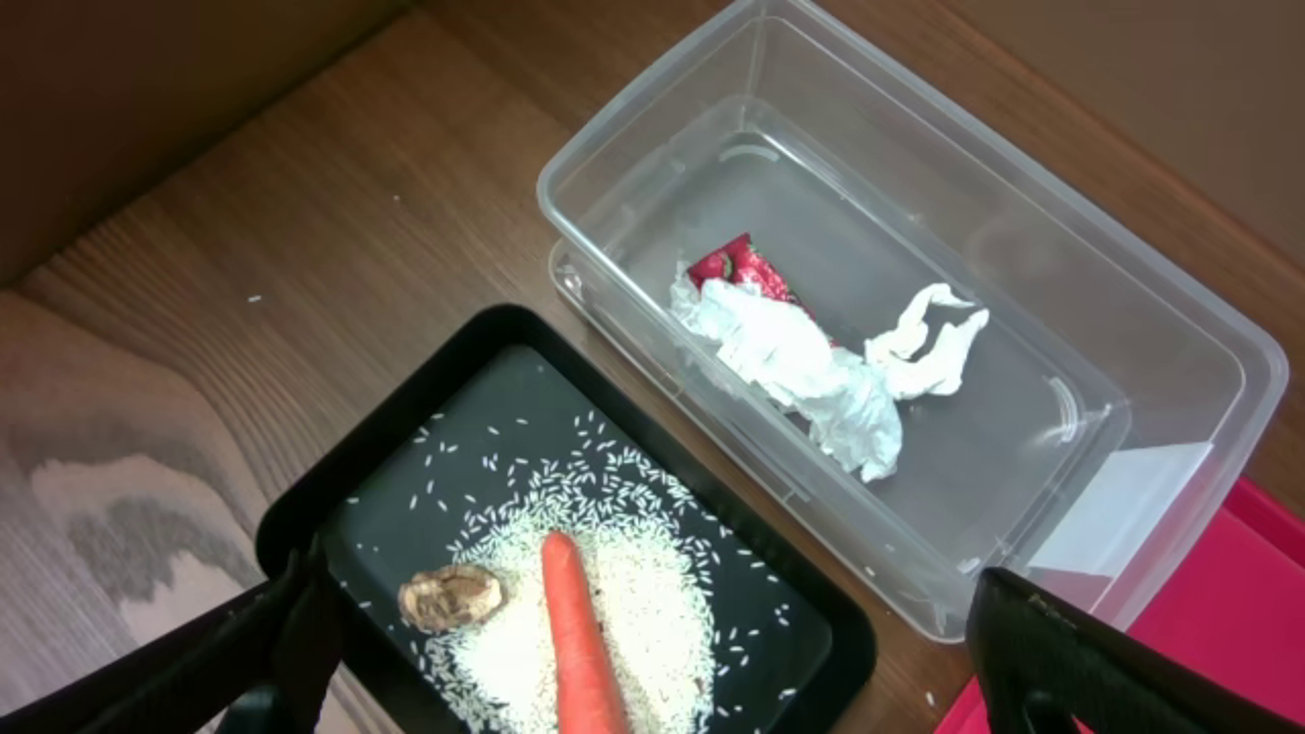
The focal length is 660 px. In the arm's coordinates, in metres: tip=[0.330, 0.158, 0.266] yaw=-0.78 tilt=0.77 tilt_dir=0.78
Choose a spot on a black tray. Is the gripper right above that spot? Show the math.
Black tray: pixel (504, 376)
Where the gripper would land: (640, 590)
Offset right in the image ≈ -0.084 m
Offset up in the image ≈ 0.119 m
Image right, in the arm's axes = (cos(yaw), sin(yaw)) = (cos(-0.78), sin(-0.78)) = (0.711, -0.703)
Image up, in the arm's axes = (-sin(yaw), cos(yaw)) = (0.703, 0.711)
Move = offset right * image right + offset up * image up = -0.084 * (0.711, -0.703) + 0.119 * (0.703, 0.711) = (0.024, 0.144) m
Goal = tip + move = (0.330, 0.158) + (0.024, 0.144) = (0.354, 0.302) m
Length of the move = sqrt(0.024^2 + 0.144^2) = 0.146 m
Lined up (within 0.02 m)? 0.146 >= 0.02, so no
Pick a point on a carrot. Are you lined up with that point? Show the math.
Carrot: pixel (592, 692)
Where the gripper would land: (640, 590)
Offset right in the image ≈ -0.023 m
Offset up in the image ≈ -0.047 m
Image right, in the arm's axes = (cos(yaw), sin(yaw)) = (cos(-0.78), sin(-0.78)) = (0.711, -0.703)
Image up, in the arm's axes = (-sin(yaw), cos(yaw)) = (0.703, 0.711)
Move = offset right * image right + offset up * image up = -0.023 * (0.711, -0.703) + (-0.047) * (0.703, 0.711) = (-0.049, -0.017) m
Goal = tip + move = (0.330, 0.158) + (-0.049, -0.017) = (0.281, 0.141) m
Length of the move = sqrt((-0.049)^2 + (-0.017)^2) = 0.052 m
Lined up (within 0.02 m)? 0.052 >= 0.02, so no
